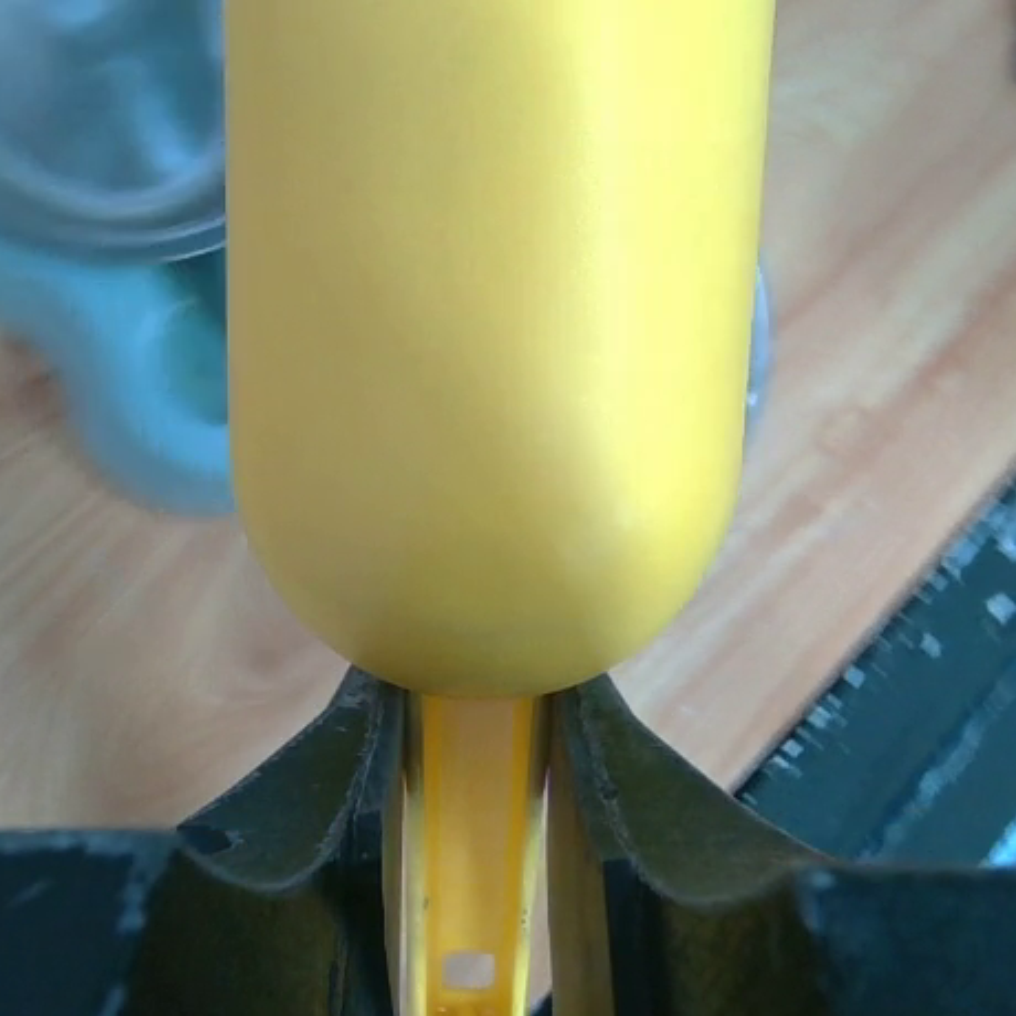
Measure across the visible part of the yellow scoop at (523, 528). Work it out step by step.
Real size ~ 5.1 cm
Edge pixels: (246, 528), (723, 528)
Size in the image = 723 - 246 = 477 px
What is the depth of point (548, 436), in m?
0.09
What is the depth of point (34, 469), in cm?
27.9
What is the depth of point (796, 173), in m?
0.38
